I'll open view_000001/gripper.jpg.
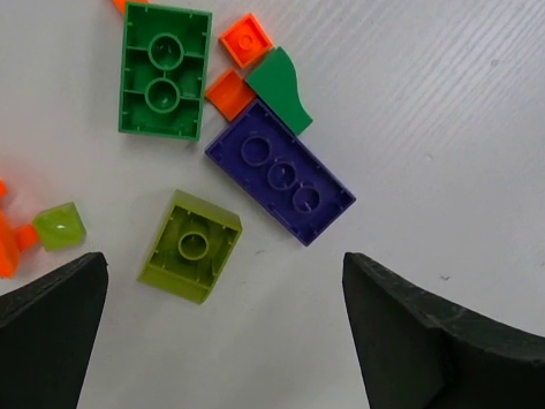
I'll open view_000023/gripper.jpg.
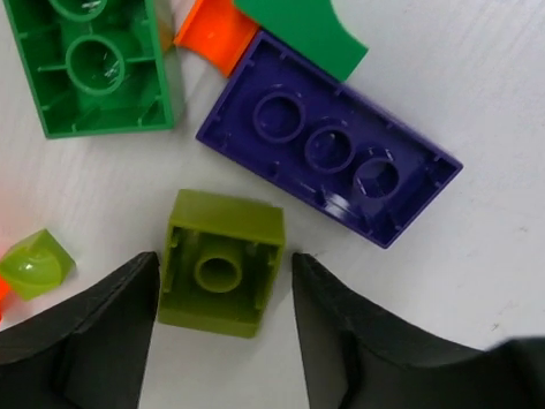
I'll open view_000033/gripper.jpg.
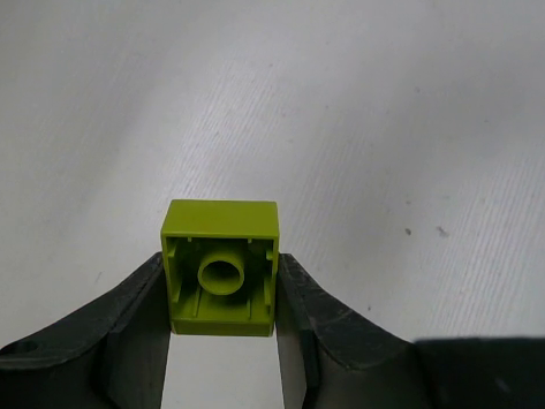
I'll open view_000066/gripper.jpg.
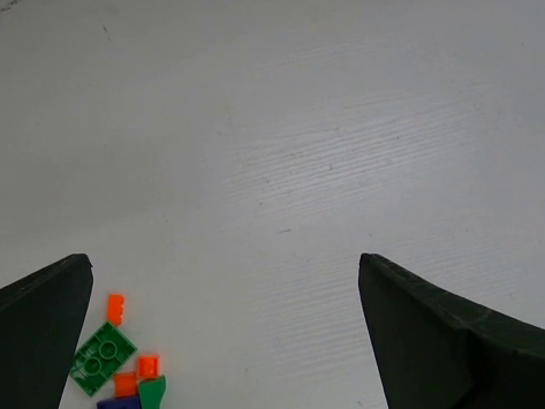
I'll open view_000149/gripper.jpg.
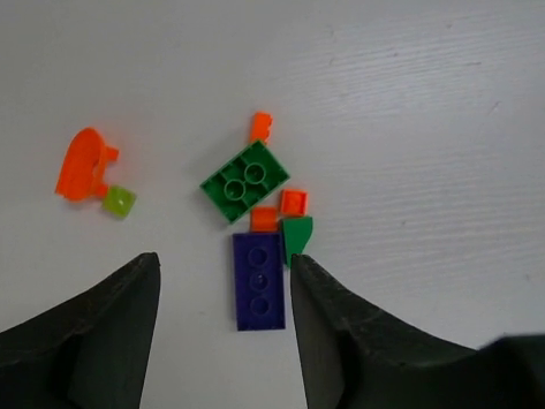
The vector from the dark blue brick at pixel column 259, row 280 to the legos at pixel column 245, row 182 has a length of 0.065m.
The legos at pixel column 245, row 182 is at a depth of 0.287m.
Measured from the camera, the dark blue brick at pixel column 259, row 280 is 0.295m away.
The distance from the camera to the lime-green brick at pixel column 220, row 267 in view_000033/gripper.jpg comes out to 0.132m.
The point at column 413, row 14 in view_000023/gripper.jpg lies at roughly 0.116m from the camera.
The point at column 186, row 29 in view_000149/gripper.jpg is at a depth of 0.298m.
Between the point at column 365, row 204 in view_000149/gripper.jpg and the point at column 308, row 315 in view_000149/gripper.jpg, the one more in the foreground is the point at column 308, row 315 in view_000149/gripper.jpg.
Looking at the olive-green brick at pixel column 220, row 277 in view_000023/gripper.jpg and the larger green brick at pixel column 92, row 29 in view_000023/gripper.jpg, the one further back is the olive-green brick.
